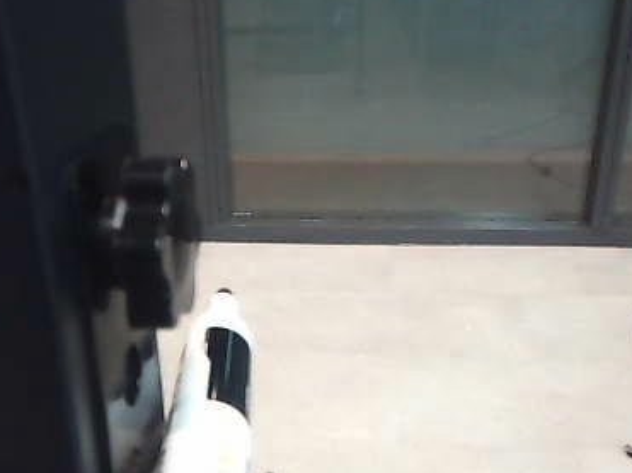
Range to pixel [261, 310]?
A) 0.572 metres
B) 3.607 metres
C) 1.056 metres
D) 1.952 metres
D

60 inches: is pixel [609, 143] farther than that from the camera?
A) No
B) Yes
B

